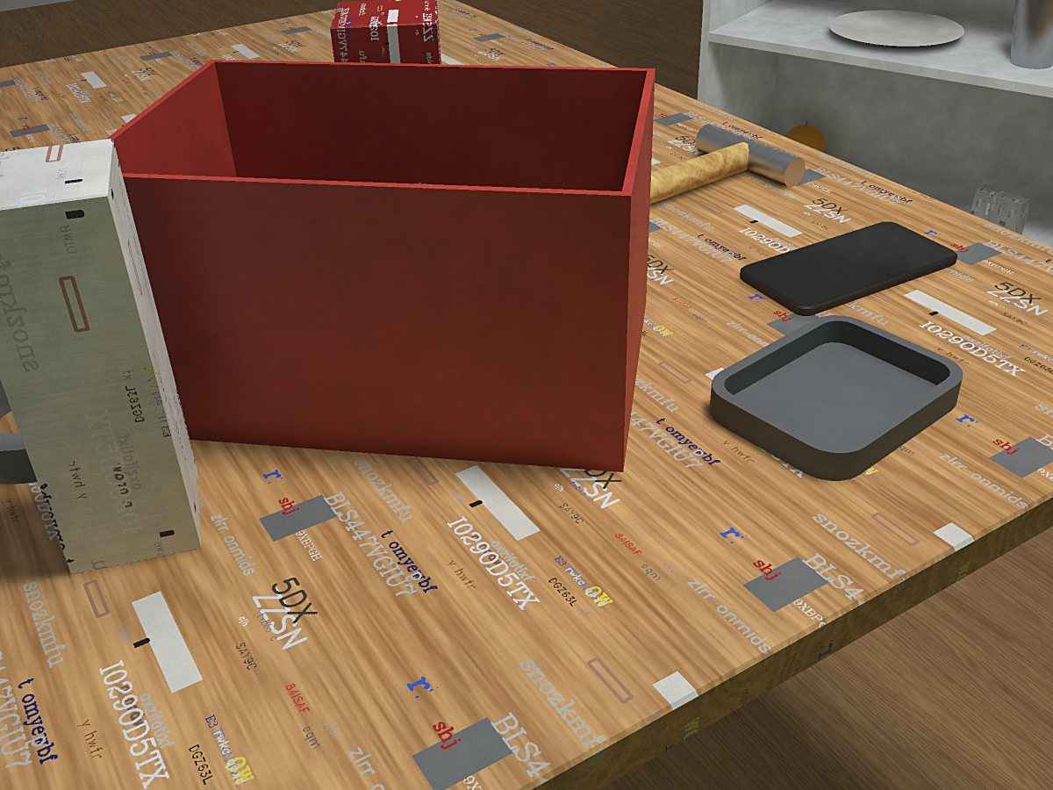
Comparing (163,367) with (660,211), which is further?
(660,211)

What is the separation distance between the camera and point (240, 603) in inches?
21.00

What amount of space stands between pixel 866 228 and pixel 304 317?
0.479 m

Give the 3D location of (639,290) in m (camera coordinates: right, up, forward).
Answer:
(0.070, 0.064, 0.660)

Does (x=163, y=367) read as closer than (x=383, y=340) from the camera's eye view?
Yes

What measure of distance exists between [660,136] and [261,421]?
1.881 ft

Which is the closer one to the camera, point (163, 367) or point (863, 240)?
point (163, 367)

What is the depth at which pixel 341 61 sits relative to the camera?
718mm

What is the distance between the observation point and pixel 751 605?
52.2 centimetres

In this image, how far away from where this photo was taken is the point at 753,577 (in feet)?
1.767

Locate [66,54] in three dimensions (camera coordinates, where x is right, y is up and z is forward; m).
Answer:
(-1.696, 1.253, 3.930)

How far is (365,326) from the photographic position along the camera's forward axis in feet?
1.914

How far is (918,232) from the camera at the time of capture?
2.813 feet

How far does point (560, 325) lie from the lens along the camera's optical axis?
22.19 inches

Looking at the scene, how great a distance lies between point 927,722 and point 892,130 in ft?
3.705

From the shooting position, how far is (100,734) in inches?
18.48

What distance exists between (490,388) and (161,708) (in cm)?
23.4
